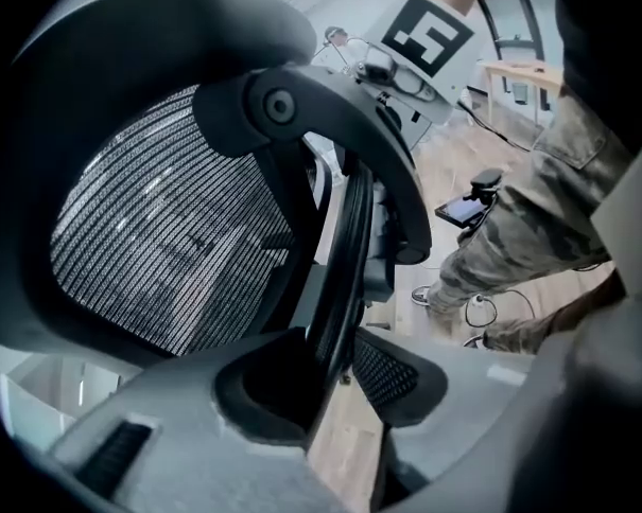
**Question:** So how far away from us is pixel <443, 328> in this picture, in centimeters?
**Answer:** 66.1 cm

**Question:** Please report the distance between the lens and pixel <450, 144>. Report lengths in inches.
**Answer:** 45.8 in

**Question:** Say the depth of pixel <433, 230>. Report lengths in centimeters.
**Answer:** 93.3 cm

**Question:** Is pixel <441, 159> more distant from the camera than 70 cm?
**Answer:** Yes

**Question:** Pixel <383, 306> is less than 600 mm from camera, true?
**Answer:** No

